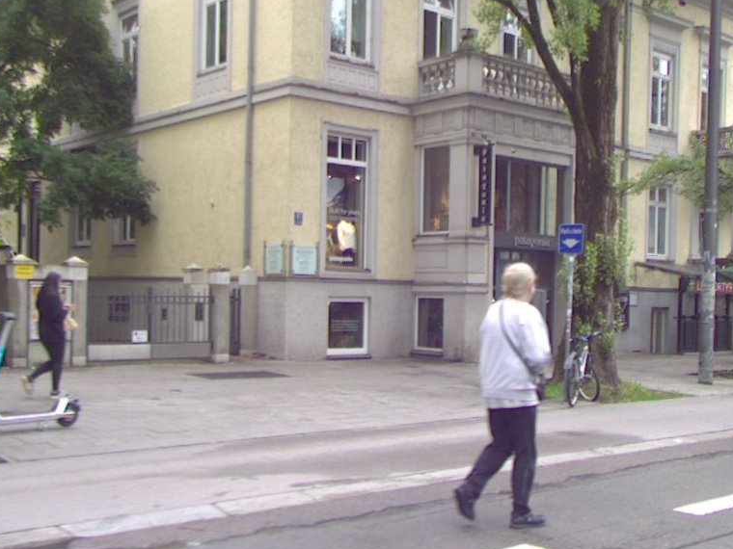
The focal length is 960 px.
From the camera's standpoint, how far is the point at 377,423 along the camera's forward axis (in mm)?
11074

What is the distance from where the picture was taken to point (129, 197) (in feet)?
76.3

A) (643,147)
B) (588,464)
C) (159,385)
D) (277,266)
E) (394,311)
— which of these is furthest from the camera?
(643,147)

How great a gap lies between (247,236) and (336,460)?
1225cm

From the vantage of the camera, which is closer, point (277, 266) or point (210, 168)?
point (277, 266)

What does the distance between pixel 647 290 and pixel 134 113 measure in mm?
15076

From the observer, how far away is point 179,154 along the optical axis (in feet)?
75.1

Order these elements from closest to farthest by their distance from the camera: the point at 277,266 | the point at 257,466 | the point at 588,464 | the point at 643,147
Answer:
the point at 257,466, the point at 588,464, the point at 277,266, the point at 643,147

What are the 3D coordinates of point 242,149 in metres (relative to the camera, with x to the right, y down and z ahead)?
(-2.72, -2.61, 20.91)

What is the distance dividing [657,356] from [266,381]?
41.3 feet

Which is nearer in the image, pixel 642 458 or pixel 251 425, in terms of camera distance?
pixel 642 458

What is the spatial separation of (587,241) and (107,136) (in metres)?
15.9

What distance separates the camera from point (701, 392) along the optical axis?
52.3ft

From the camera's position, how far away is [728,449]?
10296mm

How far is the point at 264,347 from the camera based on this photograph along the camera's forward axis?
1994 centimetres

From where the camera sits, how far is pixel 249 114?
20.5 metres

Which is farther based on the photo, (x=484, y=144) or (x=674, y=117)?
(x=674, y=117)

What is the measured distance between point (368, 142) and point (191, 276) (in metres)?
4.97

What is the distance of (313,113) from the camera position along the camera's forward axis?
65.4ft

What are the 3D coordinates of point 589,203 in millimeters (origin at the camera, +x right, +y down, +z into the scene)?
(3588, -1090, 15591)

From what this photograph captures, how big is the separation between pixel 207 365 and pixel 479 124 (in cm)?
786

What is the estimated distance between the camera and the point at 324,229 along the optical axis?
2006 centimetres

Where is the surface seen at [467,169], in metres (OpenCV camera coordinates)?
(2.13, -2.16, 20.59)
